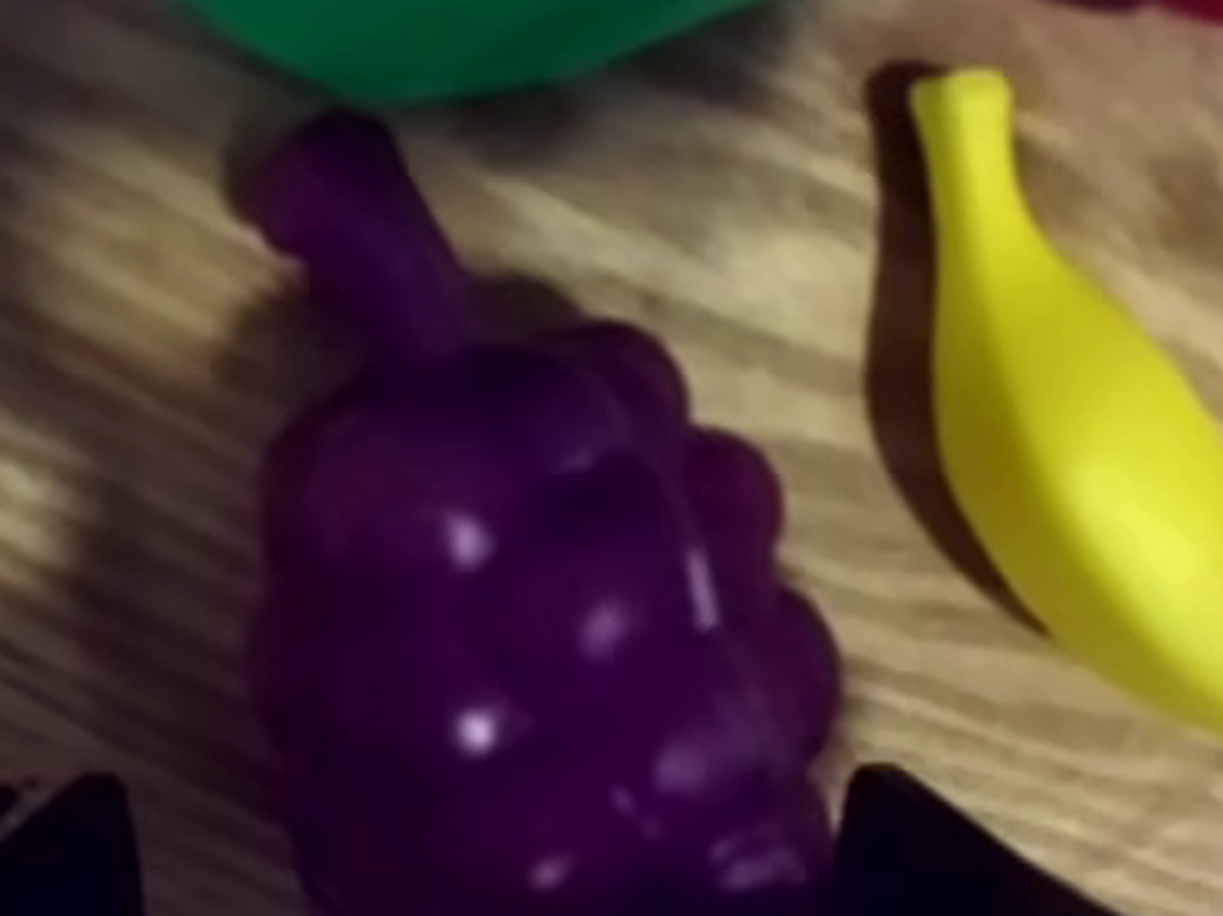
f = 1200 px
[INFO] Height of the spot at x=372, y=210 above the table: 32 mm
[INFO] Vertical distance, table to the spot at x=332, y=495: 51 mm
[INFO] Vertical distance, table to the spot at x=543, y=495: 56 mm
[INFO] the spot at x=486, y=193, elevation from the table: 0 mm
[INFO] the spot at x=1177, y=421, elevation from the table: 31 mm
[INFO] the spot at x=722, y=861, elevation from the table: 65 mm
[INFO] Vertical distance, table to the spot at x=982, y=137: 16 mm
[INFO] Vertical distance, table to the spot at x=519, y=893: 67 mm
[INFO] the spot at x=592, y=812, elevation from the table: 66 mm
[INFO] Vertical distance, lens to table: 143 mm
